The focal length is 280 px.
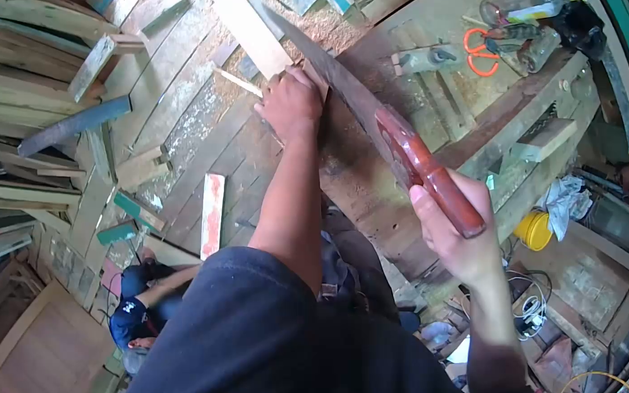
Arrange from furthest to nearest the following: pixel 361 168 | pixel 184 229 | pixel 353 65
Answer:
pixel 184 229 → pixel 361 168 → pixel 353 65

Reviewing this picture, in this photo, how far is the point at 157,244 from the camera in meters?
1.42

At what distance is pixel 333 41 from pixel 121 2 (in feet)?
3.75

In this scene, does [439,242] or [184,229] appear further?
[184,229]

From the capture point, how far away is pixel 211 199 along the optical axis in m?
1.35

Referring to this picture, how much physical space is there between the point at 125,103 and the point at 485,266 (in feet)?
5.20

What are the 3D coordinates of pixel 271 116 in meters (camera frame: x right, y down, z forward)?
(-0.071, -0.130, 0.437)

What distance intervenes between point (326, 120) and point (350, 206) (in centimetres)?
17.1

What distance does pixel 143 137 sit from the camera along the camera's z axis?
1.25 metres

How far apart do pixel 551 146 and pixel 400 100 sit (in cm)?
37.1

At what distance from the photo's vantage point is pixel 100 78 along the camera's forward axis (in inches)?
39.93

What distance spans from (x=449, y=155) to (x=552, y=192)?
162.8 cm

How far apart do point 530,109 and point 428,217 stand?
42.1 centimetres

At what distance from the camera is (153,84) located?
3.759 feet

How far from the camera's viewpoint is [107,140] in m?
1.19

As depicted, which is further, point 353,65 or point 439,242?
point 353,65

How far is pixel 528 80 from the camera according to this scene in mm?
458

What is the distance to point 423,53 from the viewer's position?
1.313 ft

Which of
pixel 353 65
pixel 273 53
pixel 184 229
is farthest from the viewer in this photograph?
pixel 184 229

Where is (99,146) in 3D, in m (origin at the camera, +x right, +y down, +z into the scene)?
(-1.189, -0.269, 1.169)

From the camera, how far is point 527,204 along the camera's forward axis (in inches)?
23.18

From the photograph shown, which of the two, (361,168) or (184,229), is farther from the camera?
(184,229)

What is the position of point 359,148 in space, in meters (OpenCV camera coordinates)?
(0.083, -0.088, 0.501)
